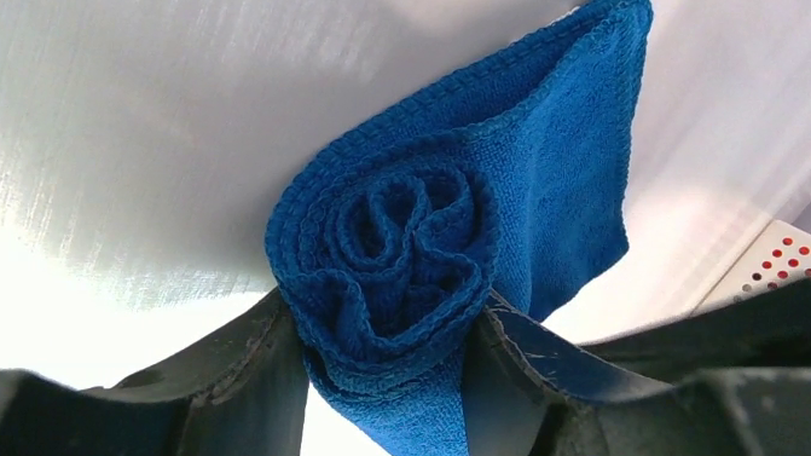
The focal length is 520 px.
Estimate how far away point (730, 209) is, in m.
0.412
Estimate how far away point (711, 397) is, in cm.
3.3
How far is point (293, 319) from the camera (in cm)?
10.9
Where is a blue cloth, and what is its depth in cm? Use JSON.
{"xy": [458, 201], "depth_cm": 12.7}
